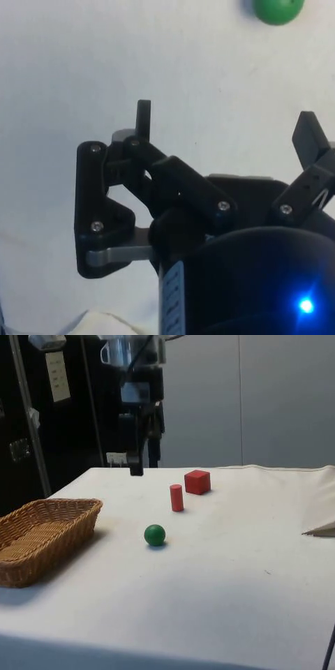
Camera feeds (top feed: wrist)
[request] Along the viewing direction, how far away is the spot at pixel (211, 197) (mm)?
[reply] About 140 mm.
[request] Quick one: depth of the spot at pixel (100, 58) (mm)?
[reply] About 417 mm.
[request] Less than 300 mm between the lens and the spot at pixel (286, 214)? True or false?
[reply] True.
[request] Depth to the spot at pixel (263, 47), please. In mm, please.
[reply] About 407 mm.
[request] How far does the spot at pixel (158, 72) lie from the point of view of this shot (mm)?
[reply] About 425 mm.
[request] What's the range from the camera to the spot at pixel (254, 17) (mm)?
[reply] About 390 mm.
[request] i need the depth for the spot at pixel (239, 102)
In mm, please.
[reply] About 444 mm.
